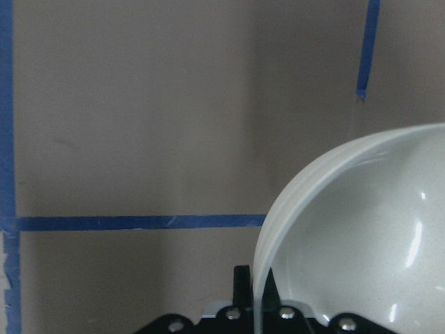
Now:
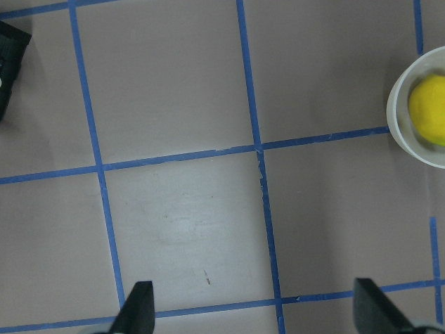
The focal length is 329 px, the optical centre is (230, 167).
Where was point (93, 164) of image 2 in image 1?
out of view
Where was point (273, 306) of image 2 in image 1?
out of view
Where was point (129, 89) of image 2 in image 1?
out of view
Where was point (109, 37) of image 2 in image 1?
out of view
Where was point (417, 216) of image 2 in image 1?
out of view
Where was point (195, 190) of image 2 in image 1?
out of view
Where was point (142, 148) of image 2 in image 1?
out of view
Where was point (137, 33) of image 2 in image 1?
out of view
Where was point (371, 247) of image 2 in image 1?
out of view
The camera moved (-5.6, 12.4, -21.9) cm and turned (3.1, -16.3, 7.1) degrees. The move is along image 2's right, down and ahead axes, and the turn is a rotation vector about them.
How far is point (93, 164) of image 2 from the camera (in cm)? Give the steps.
In image 1: out of view, so can't triangulate
Estimated depth ≈ 49.3 cm
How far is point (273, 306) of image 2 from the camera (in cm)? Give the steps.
In image 1: out of view, so can't triangulate
Estimated depth ≈ 51.7 cm
